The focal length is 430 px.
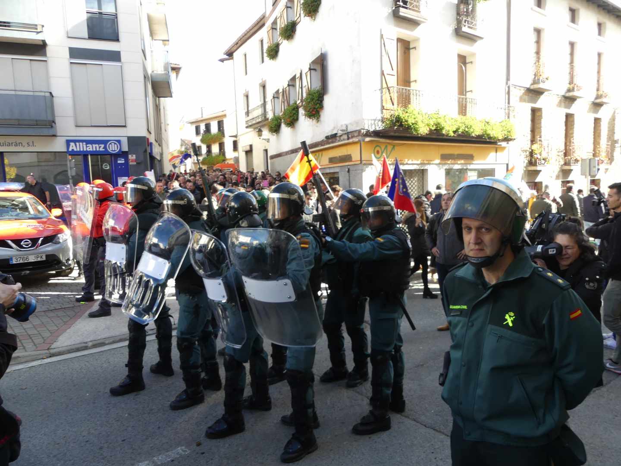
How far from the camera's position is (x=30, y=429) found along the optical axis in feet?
11.4

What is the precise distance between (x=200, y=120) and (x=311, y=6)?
3708 cm

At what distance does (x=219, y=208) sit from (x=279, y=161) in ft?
61.2

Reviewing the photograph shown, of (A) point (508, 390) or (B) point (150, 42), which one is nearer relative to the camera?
(A) point (508, 390)

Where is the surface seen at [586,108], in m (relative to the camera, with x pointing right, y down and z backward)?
(13.75, -6.22, -21.64)

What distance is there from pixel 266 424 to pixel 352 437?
2.32 ft

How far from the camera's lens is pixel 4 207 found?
8523 mm

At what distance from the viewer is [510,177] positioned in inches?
331

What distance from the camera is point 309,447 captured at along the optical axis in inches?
121

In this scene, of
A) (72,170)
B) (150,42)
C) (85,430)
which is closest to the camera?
(85,430)

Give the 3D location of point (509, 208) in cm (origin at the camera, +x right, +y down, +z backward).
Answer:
(78, -10, -171)

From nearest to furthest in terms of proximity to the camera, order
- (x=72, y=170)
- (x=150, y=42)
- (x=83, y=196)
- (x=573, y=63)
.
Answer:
(x=83, y=196), (x=72, y=170), (x=573, y=63), (x=150, y=42)

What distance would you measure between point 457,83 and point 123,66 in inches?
534

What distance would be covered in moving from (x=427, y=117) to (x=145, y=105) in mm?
11743

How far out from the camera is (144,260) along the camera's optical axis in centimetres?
367

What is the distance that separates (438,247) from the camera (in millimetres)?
5539

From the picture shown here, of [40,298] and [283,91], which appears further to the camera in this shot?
[283,91]

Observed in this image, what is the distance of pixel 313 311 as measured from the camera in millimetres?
2945

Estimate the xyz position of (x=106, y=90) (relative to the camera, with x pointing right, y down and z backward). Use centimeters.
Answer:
(-834, -582, -1778)

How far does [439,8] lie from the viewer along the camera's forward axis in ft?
52.1

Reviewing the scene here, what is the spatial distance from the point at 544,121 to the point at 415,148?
806 centimetres

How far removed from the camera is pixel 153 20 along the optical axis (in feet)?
83.3

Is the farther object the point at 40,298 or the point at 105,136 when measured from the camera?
the point at 105,136
